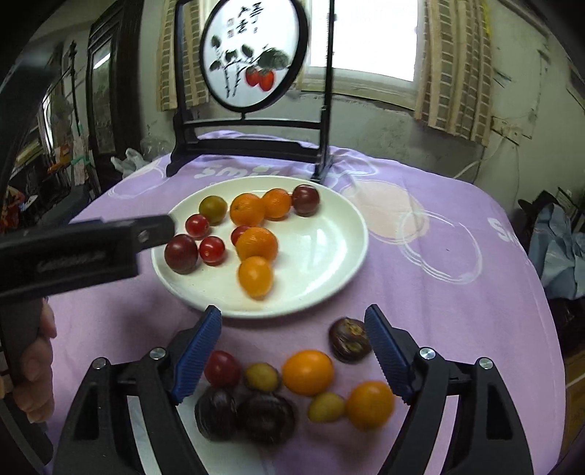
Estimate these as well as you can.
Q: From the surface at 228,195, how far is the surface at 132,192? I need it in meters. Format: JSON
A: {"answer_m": 0.252}
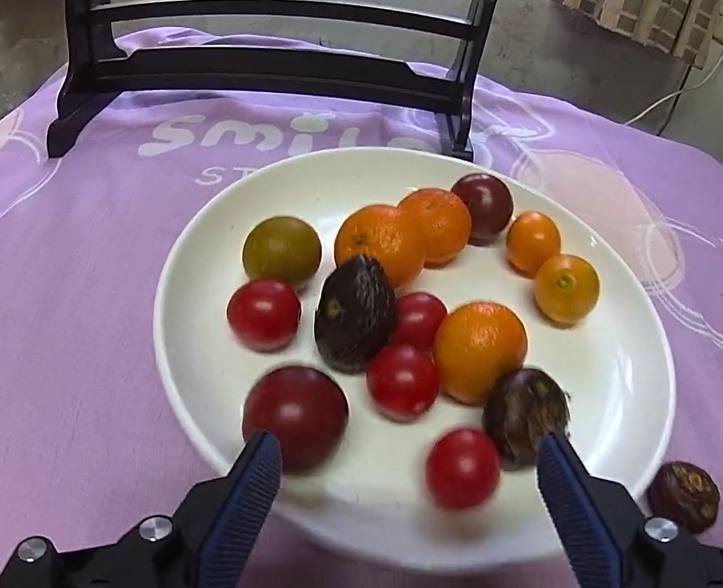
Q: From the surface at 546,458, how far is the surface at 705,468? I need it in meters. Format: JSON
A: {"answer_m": 0.179}
